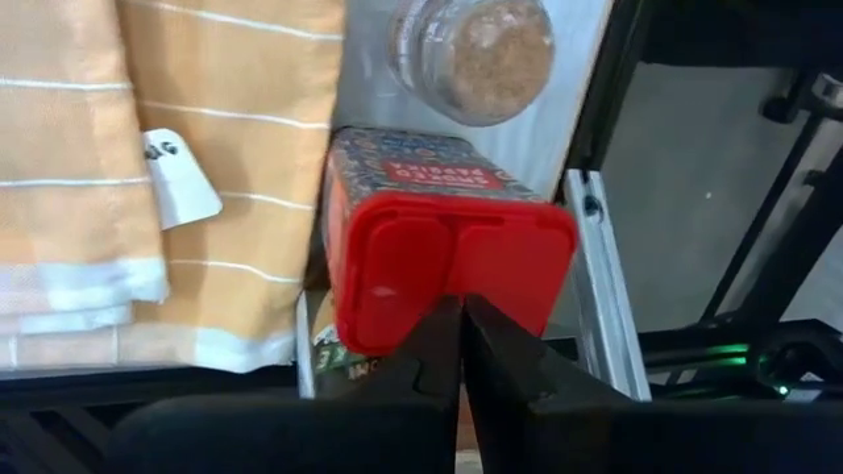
Query: Check the wrist cam and decide if the hand goes up or down to aim at the boxy red-lidded tin at pixel [441, 257].
Result: up
